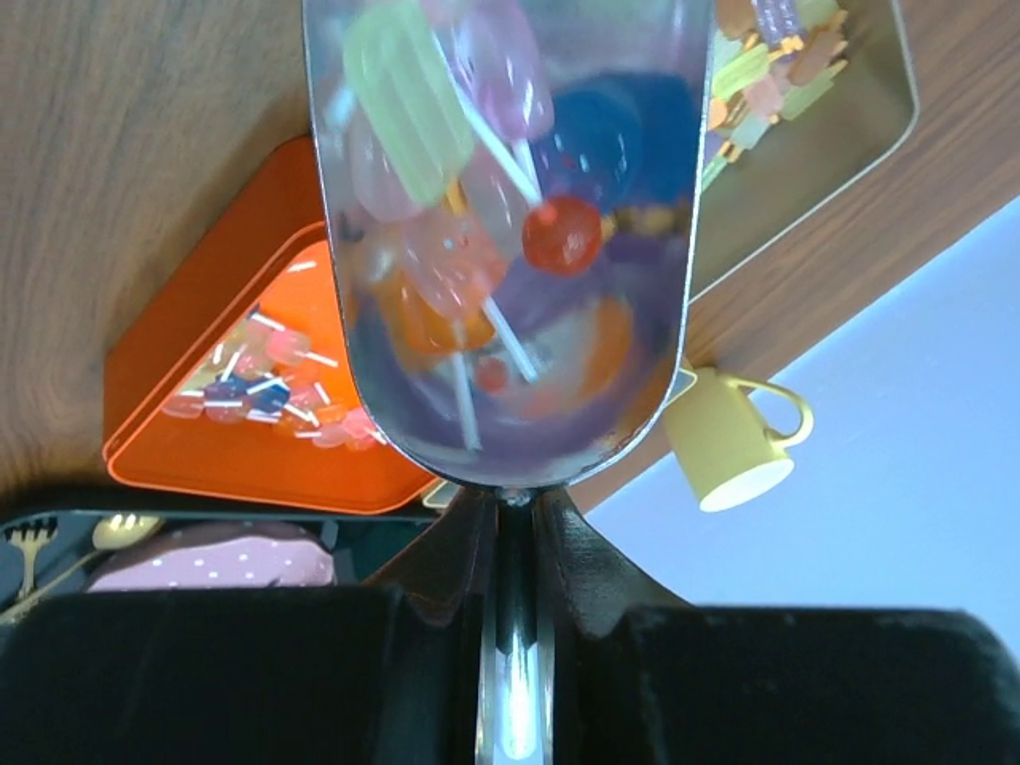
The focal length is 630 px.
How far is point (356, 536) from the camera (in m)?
0.51
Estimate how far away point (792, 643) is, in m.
0.03
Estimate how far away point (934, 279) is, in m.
0.52
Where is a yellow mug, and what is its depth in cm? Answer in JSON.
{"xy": [730, 455], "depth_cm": 48.5}
